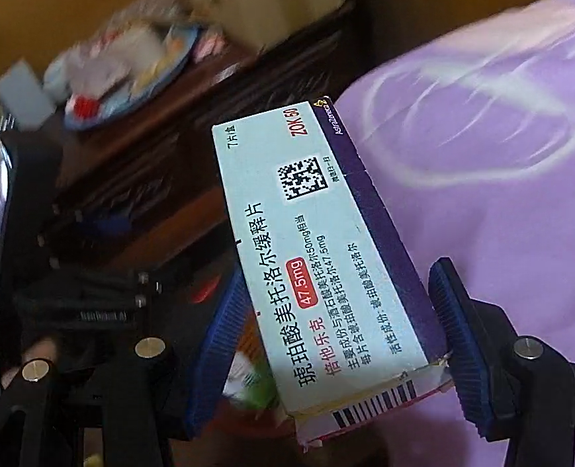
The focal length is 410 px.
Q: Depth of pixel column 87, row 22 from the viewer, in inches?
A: roughly 32.1 in
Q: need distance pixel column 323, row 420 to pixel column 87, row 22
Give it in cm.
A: roughly 103.4 cm
